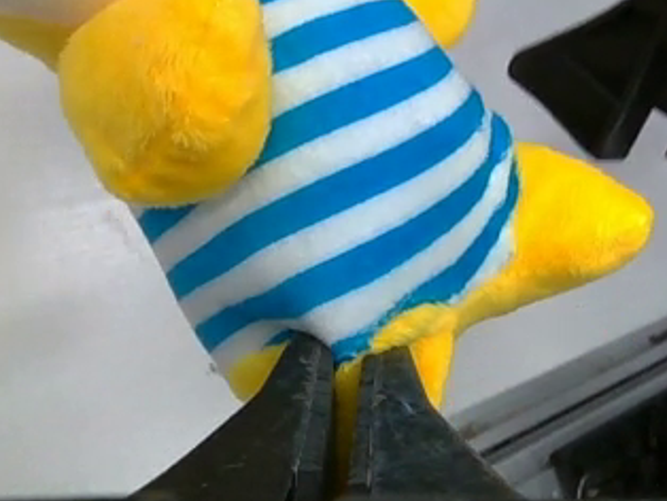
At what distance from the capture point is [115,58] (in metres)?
0.117

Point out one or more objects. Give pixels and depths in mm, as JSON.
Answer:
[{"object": "toy", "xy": [317, 158], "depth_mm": 128}]

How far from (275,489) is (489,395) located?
43.6 centimetres

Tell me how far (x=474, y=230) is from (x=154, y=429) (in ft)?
0.986

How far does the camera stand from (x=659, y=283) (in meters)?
0.580

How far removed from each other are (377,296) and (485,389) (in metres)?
0.386

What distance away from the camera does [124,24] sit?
0.388 feet

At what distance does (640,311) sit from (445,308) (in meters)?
0.474

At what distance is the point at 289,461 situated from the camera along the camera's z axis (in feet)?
0.284

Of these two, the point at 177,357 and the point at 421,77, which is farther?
the point at 177,357

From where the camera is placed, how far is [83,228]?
40.6cm

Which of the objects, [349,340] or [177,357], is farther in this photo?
[177,357]

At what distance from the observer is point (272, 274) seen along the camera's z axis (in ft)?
0.421

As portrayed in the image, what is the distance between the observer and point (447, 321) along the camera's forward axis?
13.9 centimetres

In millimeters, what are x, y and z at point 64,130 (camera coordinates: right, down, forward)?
(-129, -58, 408)

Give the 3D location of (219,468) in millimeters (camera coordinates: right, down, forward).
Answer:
(-12, 22, 86)

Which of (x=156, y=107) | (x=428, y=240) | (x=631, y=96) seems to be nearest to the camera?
(x=156, y=107)

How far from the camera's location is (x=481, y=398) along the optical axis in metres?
0.496
